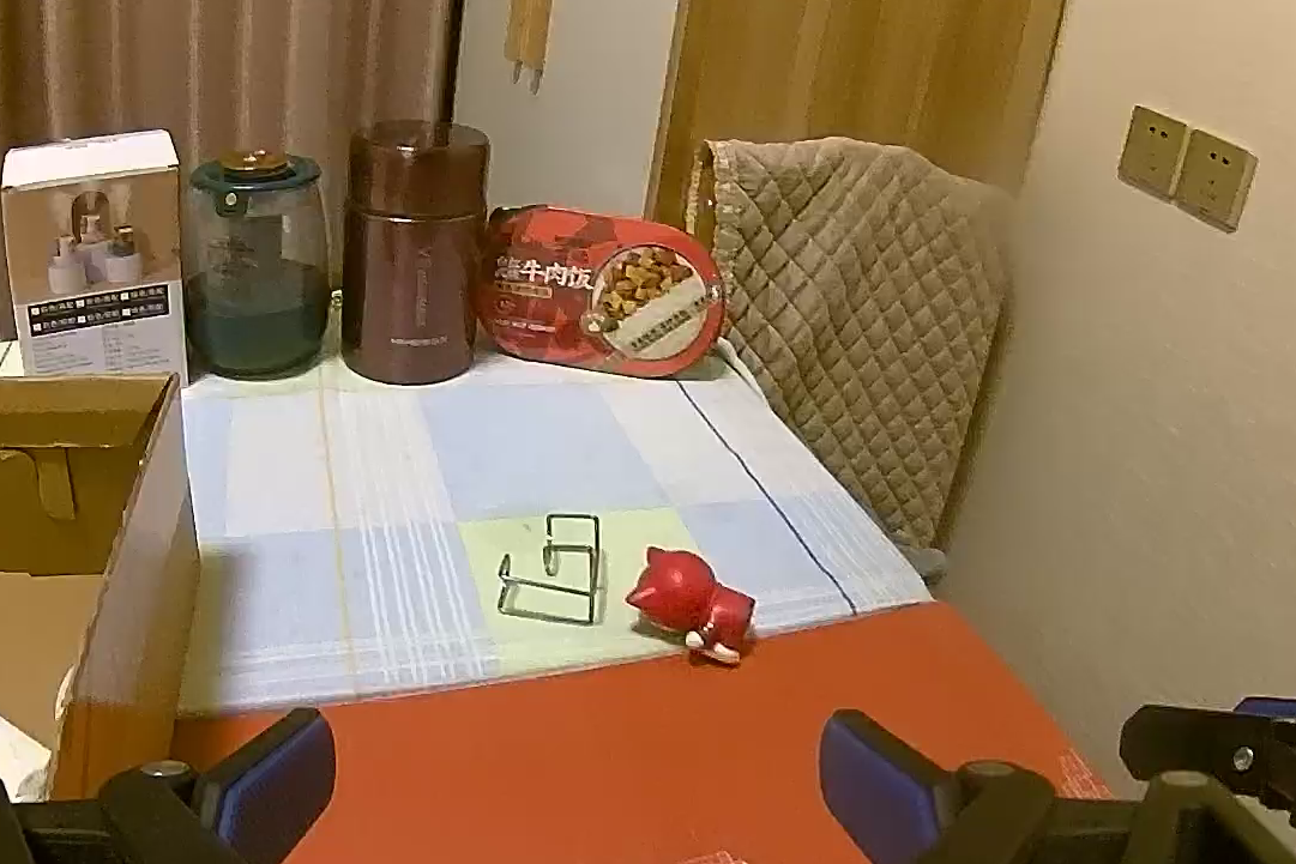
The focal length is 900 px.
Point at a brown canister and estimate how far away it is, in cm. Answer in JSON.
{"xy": [415, 272], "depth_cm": 65.4}
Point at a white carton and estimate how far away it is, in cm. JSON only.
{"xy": [97, 272], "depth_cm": 56.1}
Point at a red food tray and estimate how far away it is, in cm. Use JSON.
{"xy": [604, 290], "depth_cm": 73.0}
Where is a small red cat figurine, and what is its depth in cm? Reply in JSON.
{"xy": [691, 602], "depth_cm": 48.1}
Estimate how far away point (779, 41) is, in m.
0.764
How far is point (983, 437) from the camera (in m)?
1.096
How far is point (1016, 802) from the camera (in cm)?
8.6
